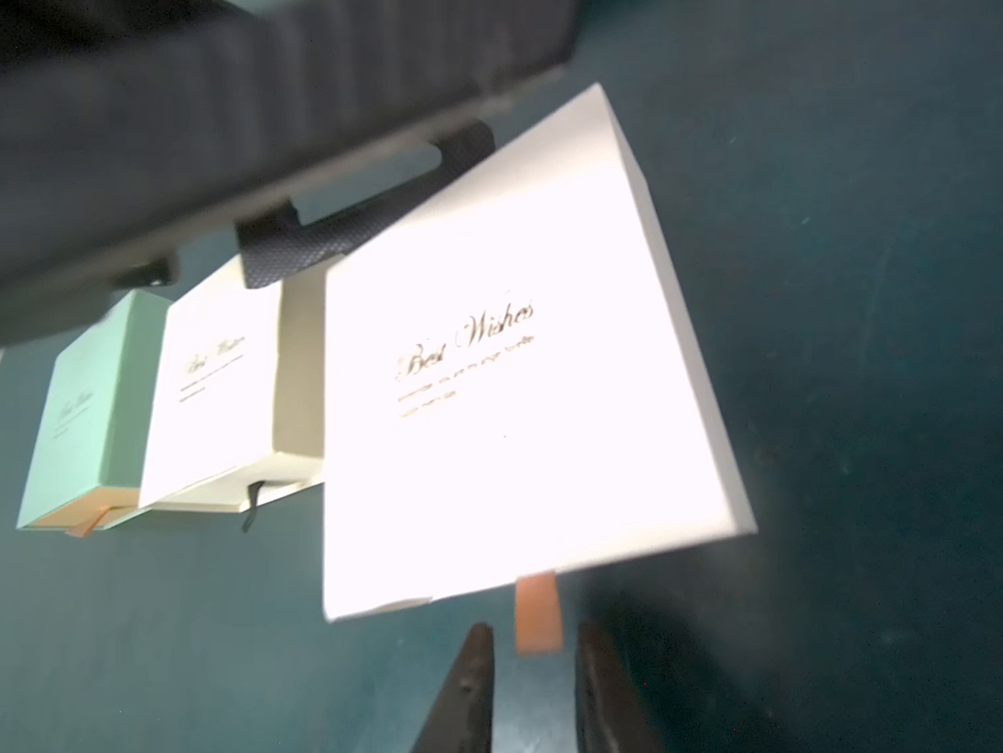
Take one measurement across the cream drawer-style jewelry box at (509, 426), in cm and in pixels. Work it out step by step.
Physical size ≈ 9.3 cm
Endpoints: (456, 180), (541, 573)
Size in pixels = √((541 - 456)² + (573 - 180)²) = 402 px
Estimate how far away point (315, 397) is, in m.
0.15
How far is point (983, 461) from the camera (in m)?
0.09
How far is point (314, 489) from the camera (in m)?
0.18
